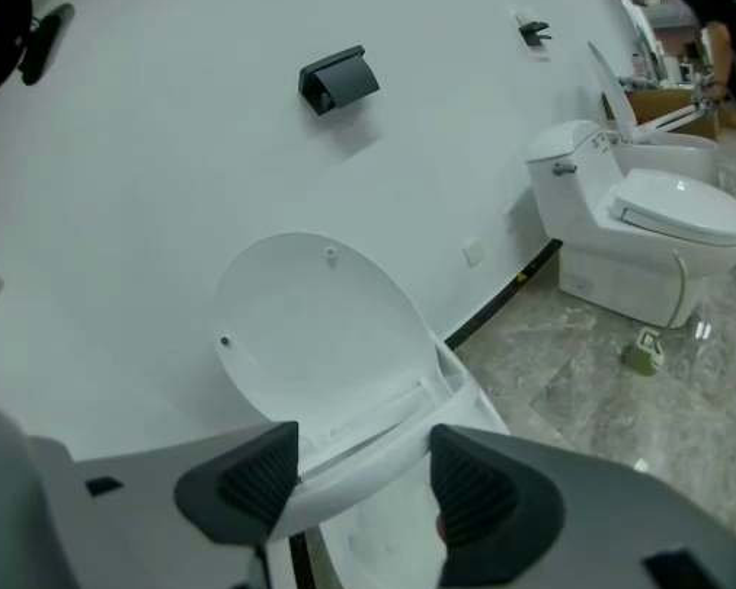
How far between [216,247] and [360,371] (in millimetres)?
503

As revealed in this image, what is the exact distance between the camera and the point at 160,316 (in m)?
0.511

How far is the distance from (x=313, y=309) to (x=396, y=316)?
138mm

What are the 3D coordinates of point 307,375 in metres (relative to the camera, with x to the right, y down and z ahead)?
(-0.114, 0.153, 0.386)

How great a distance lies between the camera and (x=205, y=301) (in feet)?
1.819

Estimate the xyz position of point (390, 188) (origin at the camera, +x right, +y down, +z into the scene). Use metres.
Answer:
(0.068, -0.319, 0.633)

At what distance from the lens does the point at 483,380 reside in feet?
2.498

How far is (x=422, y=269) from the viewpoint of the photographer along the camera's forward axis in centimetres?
76.0

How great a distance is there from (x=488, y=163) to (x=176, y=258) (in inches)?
41.78

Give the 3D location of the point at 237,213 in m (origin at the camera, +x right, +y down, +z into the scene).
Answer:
(-0.342, -0.223, 0.519)

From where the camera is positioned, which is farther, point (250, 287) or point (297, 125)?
point (297, 125)

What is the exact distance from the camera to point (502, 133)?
685mm

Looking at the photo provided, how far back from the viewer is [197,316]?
55.5cm

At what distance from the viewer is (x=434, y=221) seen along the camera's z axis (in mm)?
714

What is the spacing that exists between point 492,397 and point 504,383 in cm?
7.1

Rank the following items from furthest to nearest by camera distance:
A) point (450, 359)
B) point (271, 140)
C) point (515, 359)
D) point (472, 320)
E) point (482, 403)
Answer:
point (472, 320)
point (515, 359)
point (271, 140)
point (450, 359)
point (482, 403)

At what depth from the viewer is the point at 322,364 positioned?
384mm

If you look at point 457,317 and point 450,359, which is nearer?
point 450,359

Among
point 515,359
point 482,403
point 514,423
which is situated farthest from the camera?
point 515,359

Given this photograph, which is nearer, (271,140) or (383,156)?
(271,140)

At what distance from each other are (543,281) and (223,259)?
4.276 feet

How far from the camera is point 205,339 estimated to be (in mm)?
584

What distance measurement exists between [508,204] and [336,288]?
2.773 feet
